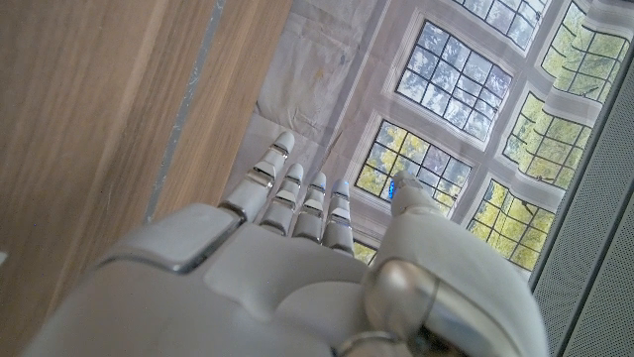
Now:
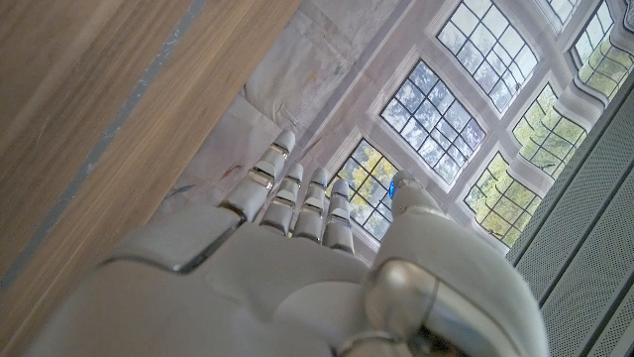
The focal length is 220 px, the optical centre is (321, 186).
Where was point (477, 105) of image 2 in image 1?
[497, 50]
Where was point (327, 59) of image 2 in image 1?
[330, 52]
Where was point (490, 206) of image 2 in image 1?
[533, 152]
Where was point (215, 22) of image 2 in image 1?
[224, 49]
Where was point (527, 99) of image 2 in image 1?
[552, 26]
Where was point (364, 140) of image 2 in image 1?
[385, 121]
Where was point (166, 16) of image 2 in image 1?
[185, 58]
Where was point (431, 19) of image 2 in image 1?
out of view
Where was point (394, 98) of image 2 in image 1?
[407, 69]
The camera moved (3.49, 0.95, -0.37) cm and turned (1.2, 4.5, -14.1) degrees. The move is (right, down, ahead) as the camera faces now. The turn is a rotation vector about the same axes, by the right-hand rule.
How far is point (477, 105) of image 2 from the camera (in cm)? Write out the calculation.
Same point in image 1: (497, 50)
Lens distortion: small, but non-square pixels can throw off triangulation
Estimated depth ≈ 59.6 cm
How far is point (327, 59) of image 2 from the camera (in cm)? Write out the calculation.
Same point in image 1: (330, 52)
Lens distortion: small, but non-square pixels can throw off triangulation
Estimated depth ≈ 53.8 cm
